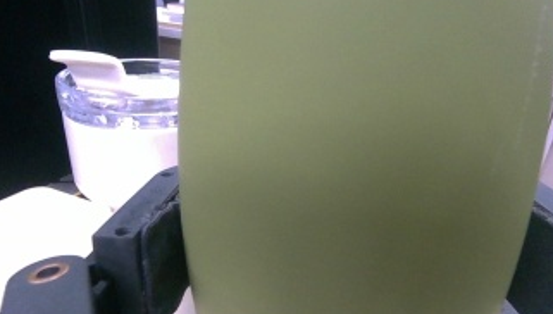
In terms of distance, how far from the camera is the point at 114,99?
0.652ft

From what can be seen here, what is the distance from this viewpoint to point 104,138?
0.201 metres

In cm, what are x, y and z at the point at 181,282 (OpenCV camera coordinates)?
(-2.1, 2.7, 8.4)

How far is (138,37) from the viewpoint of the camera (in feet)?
4.545

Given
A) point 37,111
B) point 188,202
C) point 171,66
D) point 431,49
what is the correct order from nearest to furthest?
point 431,49 → point 188,202 → point 171,66 → point 37,111

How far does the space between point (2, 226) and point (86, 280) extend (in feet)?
1.805

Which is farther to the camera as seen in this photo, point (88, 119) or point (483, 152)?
point (88, 119)

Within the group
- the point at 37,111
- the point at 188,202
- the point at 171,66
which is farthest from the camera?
the point at 37,111

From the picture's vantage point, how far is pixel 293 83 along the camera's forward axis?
0.052 meters

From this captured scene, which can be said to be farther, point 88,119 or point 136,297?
point 88,119

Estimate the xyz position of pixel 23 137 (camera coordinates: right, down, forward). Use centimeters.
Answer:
(-82.1, -6.5, 127.3)

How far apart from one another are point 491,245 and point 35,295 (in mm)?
72

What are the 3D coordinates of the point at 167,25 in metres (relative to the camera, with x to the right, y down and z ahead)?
(-0.482, -0.591, 1.711)

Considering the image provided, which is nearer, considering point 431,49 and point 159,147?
point 431,49

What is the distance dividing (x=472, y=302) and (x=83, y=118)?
19.8 cm

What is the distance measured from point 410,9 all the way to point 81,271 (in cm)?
6.6

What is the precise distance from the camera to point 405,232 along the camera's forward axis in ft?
0.180

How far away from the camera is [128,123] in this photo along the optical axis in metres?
0.198

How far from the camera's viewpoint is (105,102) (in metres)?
0.199

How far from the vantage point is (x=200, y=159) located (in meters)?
0.063

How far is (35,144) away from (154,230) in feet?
4.802

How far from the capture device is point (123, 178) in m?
0.209
